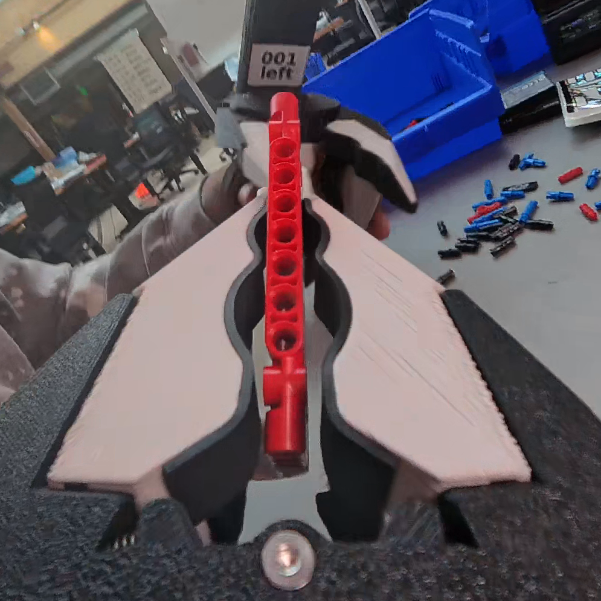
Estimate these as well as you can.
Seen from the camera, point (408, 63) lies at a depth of 622 millimeters.
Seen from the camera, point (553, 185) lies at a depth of 325 millimeters.
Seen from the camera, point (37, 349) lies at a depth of 431 millimeters.
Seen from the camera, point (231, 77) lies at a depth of 2872 millimeters.
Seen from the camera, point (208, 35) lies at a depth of 2252 millimeters.
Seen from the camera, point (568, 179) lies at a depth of 317 millimeters.
